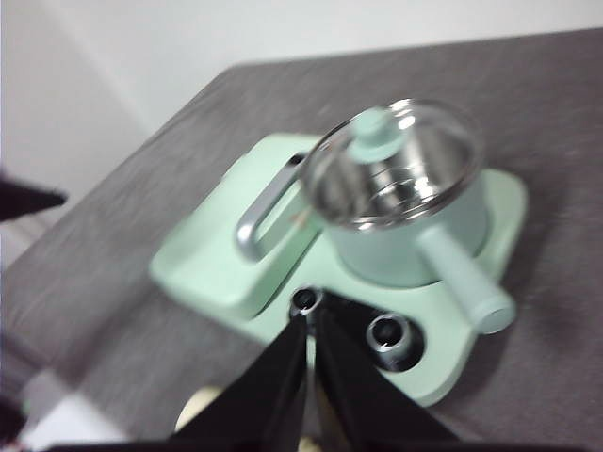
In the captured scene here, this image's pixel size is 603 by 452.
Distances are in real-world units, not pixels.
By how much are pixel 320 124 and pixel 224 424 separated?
68.8 centimetres

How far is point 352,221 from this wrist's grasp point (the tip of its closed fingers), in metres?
0.217

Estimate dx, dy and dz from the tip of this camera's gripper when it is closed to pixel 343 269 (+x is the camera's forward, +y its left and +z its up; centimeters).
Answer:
(29.6, -3.3, -1.5)

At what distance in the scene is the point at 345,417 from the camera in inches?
3.01

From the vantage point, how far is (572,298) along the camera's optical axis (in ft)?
1.218

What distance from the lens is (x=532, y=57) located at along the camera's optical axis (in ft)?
2.056

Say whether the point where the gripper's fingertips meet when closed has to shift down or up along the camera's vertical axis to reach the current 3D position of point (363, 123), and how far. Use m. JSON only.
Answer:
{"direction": "up", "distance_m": 0.111}

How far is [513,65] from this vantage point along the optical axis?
633mm

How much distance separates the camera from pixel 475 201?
33.6cm

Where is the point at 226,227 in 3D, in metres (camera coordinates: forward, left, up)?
(0.476, 0.092, -0.003)

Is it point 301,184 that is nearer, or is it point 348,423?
point 348,423

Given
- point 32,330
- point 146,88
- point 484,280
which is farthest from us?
point 146,88

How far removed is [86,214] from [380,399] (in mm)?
868

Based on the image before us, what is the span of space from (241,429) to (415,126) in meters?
0.352

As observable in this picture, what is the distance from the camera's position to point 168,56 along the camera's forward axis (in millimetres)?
1203

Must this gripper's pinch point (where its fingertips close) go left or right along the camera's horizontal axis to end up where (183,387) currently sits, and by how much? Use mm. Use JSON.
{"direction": "left", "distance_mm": 137}

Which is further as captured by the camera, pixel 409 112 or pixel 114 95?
pixel 114 95

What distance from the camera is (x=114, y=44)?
1.297 m

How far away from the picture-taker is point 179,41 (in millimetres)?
1134

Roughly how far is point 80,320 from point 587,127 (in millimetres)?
702

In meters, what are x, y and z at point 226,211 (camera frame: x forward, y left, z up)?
(0.497, 0.097, 0.016)

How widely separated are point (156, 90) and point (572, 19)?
3.766 ft

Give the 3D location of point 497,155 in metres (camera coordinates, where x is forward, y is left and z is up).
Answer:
(0.520, -0.229, 0.084)

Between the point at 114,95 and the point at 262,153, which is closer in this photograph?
the point at 262,153

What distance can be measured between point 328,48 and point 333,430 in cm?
91.4

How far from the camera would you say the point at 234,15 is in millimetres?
973

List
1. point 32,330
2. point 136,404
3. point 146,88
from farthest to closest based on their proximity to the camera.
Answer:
1. point 146,88
2. point 32,330
3. point 136,404
